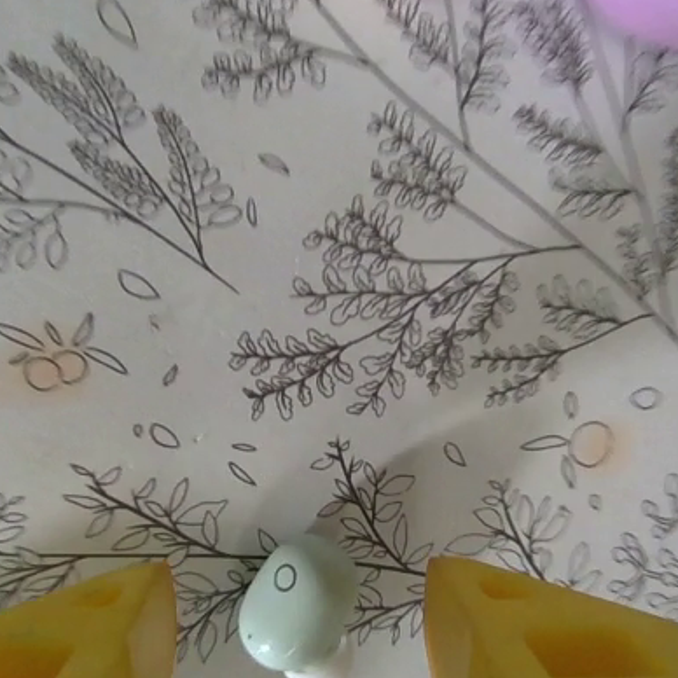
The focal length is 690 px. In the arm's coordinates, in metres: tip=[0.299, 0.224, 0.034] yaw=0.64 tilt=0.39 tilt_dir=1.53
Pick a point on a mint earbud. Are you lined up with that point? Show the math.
Mint earbud: pixel (299, 612)
Going straight down, the gripper lands at: (277, 548)
Error right in the image ≈ 0.002 m
Error up in the image ≈ -0.009 m
Image right, in the arm's axes = (cos(yaw), sin(yaw)) = (cos(0.64), sin(0.64)) = (0.802, 0.597)
Image up, in the arm's axes = (-sin(yaw), cos(yaw)) = (-0.597, 0.802)
Move = error right × image right + error up × image up = 0.002 × (0.802, 0.597) + (-0.009) × (-0.597, 0.802) = (0.007, -0.006) m
Goal = tip + move = (0.299, 0.224) + (0.007, -0.006) = (0.306, 0.218) m
Length of the move = √(0.007² + (-0.006)²) = 0.009 m
Lined up (within 0.02 m)? 0.009 < 0.02, so yes
